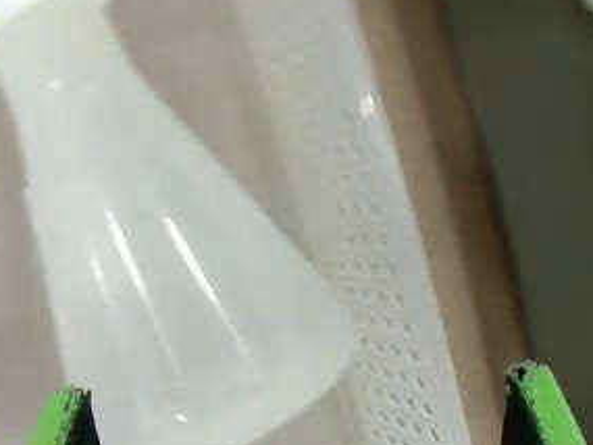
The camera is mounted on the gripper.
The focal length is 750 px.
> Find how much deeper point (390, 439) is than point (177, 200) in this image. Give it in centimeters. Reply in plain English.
Roughly 9.1 centimeters farther from the camera.
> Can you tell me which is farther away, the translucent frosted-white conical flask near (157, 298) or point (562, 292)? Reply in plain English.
point (562, 292)
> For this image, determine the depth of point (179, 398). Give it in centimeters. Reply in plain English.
Looks like 23.3 centimeters.
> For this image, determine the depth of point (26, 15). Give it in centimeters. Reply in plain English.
23.1 centimeters, roughly.
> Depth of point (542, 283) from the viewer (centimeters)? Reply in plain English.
Close to 38.7 centimeters.
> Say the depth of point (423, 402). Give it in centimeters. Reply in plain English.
Roughly 29.5 centimeters.
